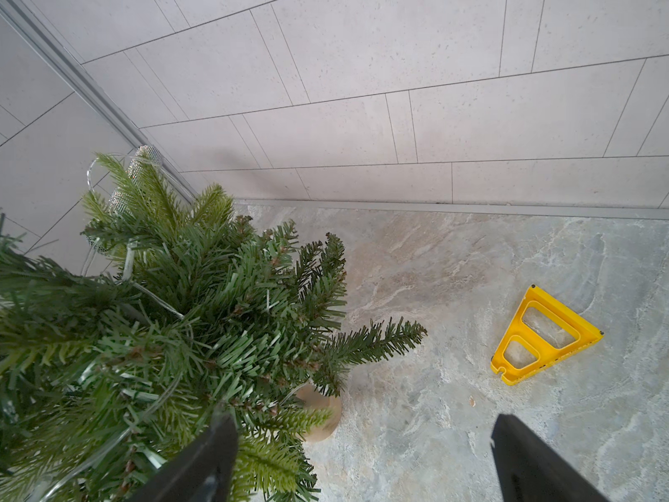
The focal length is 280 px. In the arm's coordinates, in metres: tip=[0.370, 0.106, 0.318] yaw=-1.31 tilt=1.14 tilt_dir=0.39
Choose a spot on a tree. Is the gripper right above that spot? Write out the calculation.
Tree: at (113, 363)
Spot straight below the gripper: (437, 481)
Gap right in the picture ≈ -0.128 m
Gap up in the picture ≈ 0.030 m
Picture right, in the arm's axes = (cos(yaw), sin(yaw)) = (cos(-1.31), sin(-1.31)) = (0.258, -0.966)
Picture up, in the arm's axes = (-sin(yaw), cos(yaw)) = (0.966, 0.258)
Move = gap right · picture right + gap up · picture up = -0.128 · (0.258, -0.966) + 0.030 · (0.966, 0.258) = (-0.004, 0.131) m
Target = tip + move = (0.370, 0.106) + (-0.004, 0.131) = (0.366, 0.237) m
Length of the move = √((-0.004)² + 0.131²) = 0.131 m
Lined up (within 0.02 m)? 0.131 ≥ 0.02, so no
